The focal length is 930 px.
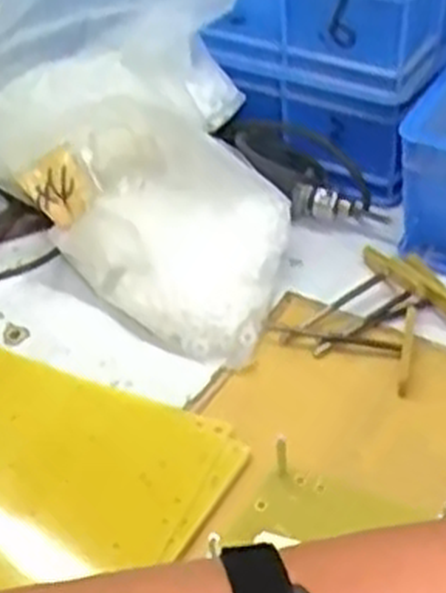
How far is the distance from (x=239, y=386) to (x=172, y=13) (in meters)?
0.24

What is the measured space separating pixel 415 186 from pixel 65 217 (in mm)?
220

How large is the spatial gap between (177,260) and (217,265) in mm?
24

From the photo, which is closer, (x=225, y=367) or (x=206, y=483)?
(x=206, y=483)

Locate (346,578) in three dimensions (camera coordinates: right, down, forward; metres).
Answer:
(0.044, 0.100, 0.323)

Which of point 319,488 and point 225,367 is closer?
point 319,488

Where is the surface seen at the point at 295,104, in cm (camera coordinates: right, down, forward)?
(5.1, -13.3, 66.5)

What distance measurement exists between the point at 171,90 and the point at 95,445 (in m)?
0.23

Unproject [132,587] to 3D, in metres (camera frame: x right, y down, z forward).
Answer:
(-0.031, 0.100, 0.313)

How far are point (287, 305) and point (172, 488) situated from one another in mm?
164

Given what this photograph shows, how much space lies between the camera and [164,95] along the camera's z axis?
58.2cm

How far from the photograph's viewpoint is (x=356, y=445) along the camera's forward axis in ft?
1.68

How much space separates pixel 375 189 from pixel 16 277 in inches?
10.09

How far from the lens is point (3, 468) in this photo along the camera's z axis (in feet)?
1.64

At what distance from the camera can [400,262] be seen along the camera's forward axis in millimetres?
602

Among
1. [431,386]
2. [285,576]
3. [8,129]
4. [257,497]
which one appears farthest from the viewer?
[8,129]

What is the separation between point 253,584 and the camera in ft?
1.06

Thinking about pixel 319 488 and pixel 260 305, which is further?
pixel 260 305

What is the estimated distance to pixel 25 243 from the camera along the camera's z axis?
2.180 ft

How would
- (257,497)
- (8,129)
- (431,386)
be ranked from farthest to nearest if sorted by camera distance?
(8,129), (431,386), (257,497)

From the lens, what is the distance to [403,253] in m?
0.62

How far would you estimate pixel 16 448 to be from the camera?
511mm

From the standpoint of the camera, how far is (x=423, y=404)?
53.1 cm
